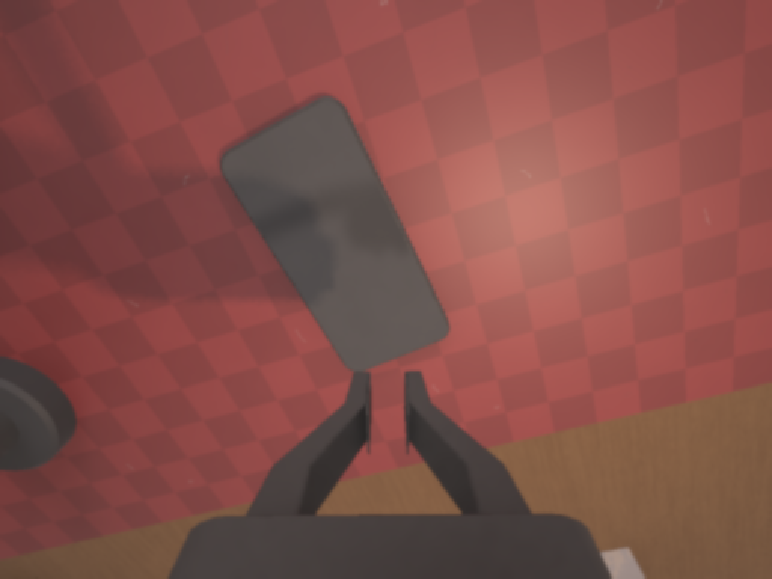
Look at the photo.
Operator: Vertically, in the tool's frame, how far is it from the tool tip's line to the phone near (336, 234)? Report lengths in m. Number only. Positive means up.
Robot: 0.036
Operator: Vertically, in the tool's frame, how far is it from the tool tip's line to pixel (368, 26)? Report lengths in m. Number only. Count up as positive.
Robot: 0.134
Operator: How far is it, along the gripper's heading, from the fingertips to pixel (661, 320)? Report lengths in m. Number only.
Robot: 0.094
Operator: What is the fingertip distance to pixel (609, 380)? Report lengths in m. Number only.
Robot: 0.192
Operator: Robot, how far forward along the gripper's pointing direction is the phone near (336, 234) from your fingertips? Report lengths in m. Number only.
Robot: 0.089
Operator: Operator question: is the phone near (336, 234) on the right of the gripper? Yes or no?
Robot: No
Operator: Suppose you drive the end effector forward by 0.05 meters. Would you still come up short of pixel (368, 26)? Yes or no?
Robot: Yes
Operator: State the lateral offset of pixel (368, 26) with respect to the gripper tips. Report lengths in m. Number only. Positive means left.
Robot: 0.009
